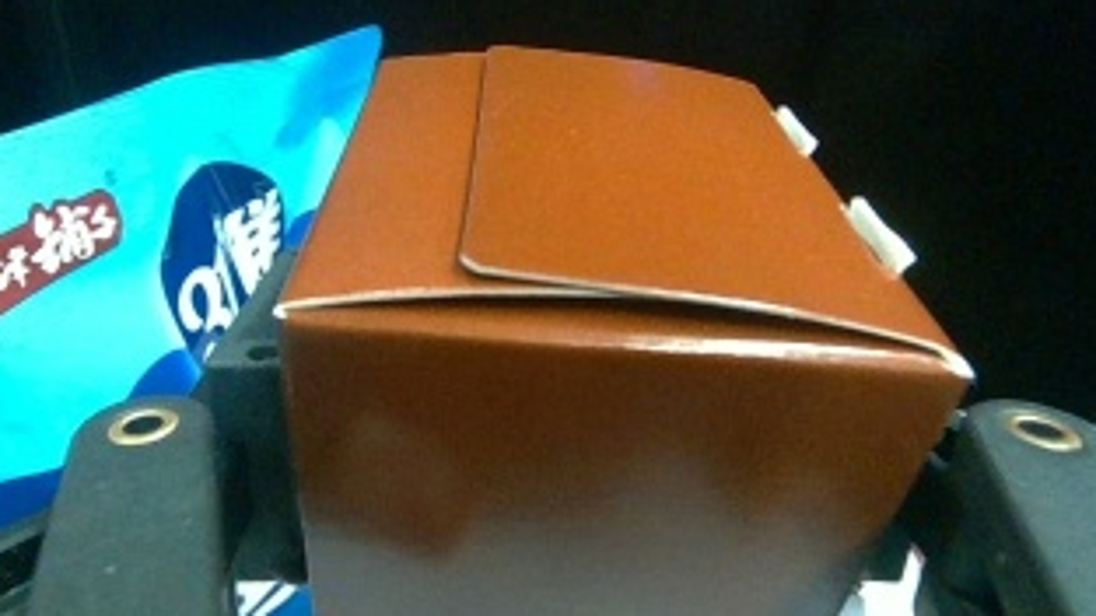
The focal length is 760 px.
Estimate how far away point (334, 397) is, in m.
0.064
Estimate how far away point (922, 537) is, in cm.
7.6
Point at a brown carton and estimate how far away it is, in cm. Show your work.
Position in the image: (607, 372)
Opposite edges: (285, 365), (964, 365)
Span in the image = 964 − 285 = 679 px
True span ≈ 5.6 cm
Distance from the camera = focal length × true span / span in the image = 760 × 5.6 / 679 = 6.3 cm
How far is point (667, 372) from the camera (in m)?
0.062
